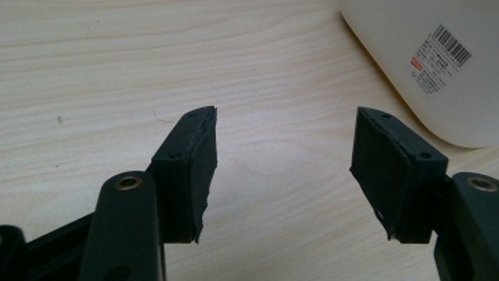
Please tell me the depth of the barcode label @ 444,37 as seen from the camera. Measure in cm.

Approximately 16.0 cm.

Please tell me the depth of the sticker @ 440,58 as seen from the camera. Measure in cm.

Approximately 16.6 cm.

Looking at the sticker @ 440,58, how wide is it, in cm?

My estimate is 3.4 cm.

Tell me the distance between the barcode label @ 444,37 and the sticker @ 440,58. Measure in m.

My estimate is 0.012 m.

